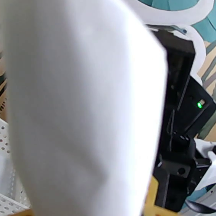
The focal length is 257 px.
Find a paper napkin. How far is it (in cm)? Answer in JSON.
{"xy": [78, 86], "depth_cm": 5.1}
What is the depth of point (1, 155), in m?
0.552
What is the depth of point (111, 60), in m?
0.050
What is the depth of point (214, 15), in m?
0.649
